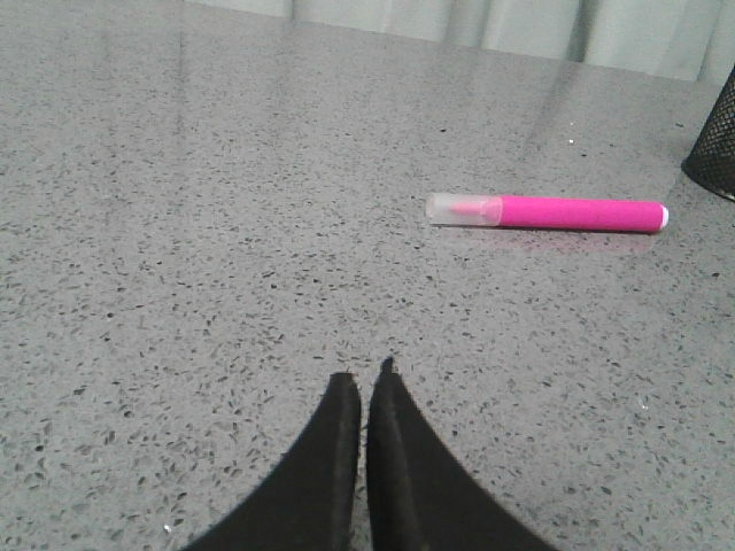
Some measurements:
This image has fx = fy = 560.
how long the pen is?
0.133 metres

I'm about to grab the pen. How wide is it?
0.017 metres

